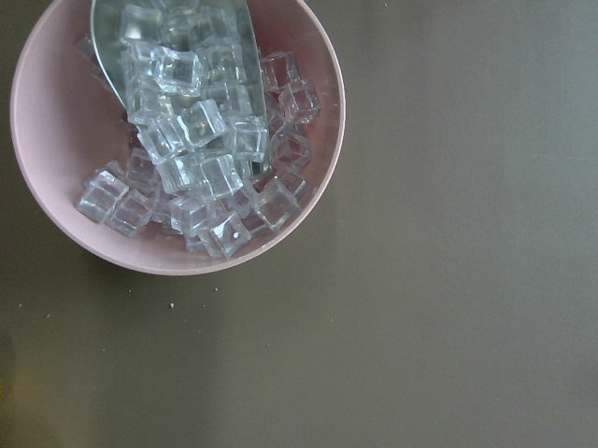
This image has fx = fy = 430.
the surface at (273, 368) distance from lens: 34.6 centimetres
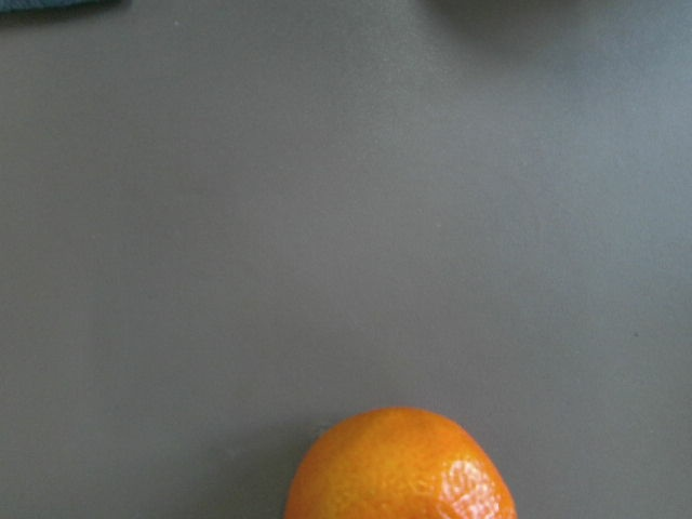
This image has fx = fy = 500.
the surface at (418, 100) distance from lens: 20.3 centimetres
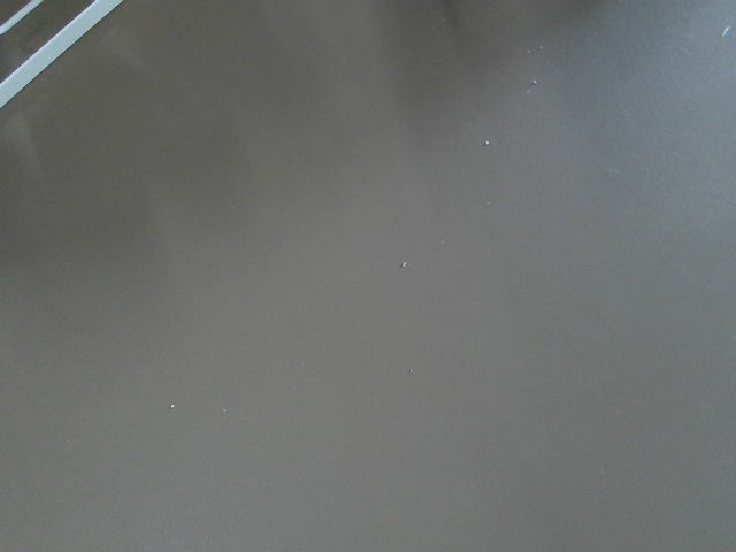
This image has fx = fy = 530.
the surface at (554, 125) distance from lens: 33.0 centimetres
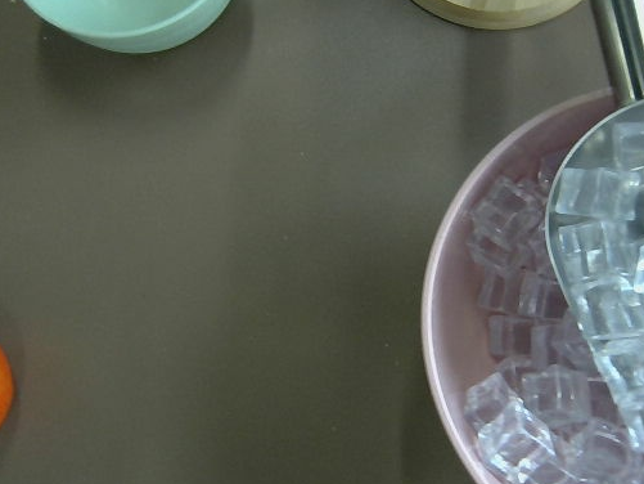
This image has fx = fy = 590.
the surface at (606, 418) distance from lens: 25.3 centimetres
